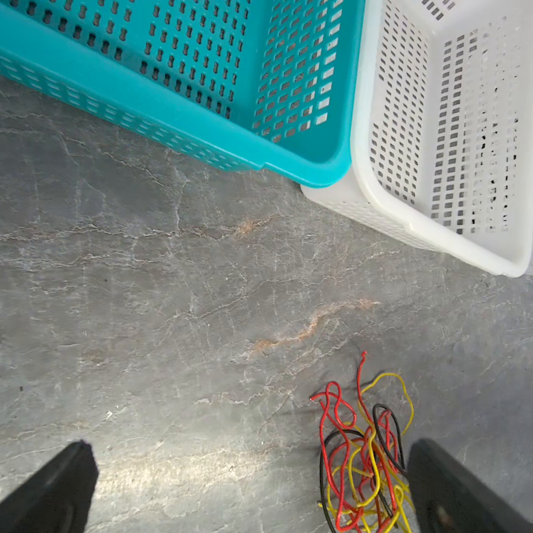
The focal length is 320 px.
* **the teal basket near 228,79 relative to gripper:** 0 inches left, 4 inches up, 10 inches forward
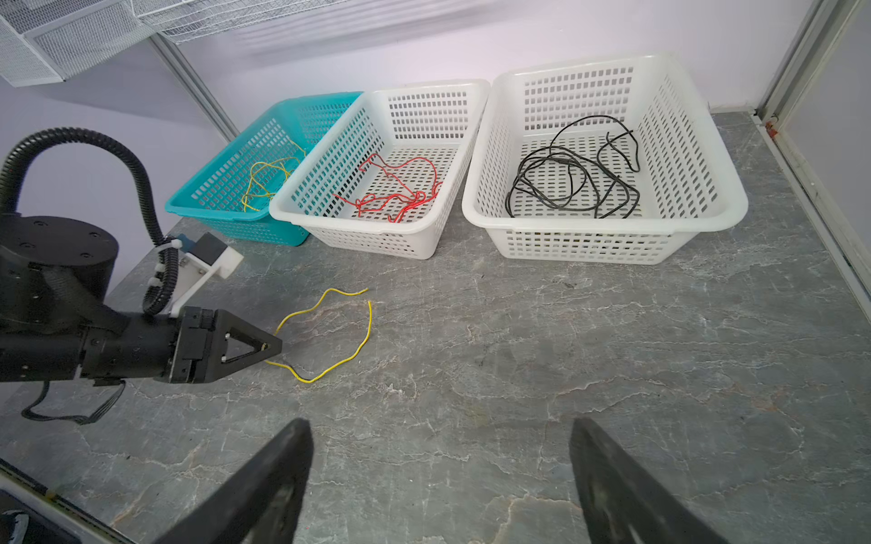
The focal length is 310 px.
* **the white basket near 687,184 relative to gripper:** 11 inches right, 0 inches up, 11 inches forward
